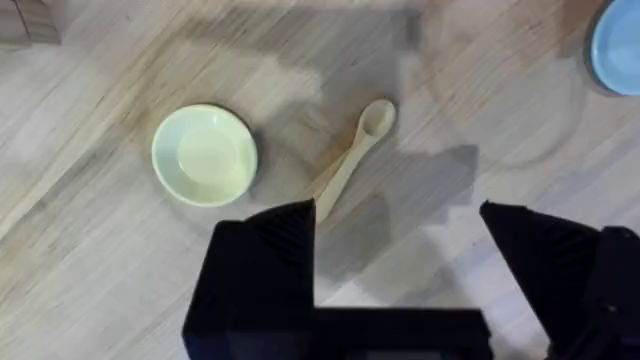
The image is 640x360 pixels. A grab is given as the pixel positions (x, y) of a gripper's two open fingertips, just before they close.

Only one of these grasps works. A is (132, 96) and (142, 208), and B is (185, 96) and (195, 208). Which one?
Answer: B

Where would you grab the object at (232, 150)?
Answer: [[168, 108], [245, 198]]

